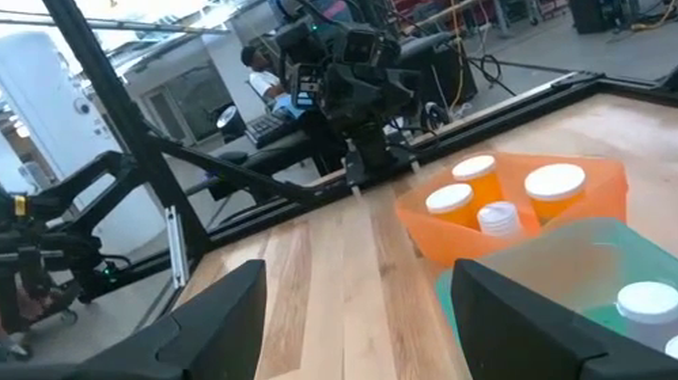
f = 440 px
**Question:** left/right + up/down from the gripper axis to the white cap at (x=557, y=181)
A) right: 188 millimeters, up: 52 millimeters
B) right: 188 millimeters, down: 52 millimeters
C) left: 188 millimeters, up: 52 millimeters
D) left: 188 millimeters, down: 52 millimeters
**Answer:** B

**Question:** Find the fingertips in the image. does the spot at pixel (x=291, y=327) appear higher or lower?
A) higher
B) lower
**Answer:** B

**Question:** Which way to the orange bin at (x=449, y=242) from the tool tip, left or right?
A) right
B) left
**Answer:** A

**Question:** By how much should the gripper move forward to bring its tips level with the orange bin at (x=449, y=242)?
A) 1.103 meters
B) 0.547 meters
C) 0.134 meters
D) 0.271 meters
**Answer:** D

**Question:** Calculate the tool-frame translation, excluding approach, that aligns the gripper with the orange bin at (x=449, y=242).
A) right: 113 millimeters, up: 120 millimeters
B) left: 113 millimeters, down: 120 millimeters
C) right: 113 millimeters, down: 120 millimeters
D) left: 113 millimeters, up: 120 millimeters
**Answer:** C

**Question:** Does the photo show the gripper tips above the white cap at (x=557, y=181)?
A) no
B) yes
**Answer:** A

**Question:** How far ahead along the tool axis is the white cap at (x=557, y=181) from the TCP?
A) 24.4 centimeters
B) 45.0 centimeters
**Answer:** A

